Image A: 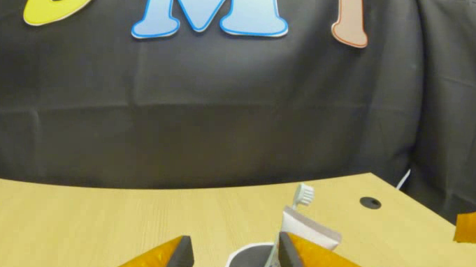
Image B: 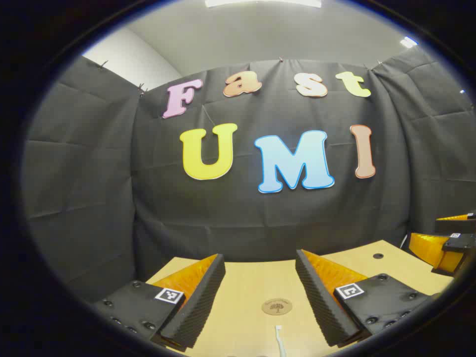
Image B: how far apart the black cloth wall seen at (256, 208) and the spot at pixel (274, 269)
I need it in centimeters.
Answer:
36 cm
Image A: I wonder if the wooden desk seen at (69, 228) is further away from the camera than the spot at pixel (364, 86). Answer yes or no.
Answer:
no
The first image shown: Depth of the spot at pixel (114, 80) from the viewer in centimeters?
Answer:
50 cm
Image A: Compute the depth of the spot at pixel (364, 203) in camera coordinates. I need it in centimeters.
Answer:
49 cm
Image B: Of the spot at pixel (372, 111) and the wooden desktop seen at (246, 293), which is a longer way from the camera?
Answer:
the spot at pixel (372, 111)
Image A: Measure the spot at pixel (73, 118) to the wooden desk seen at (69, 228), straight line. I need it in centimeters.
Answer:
35 cm
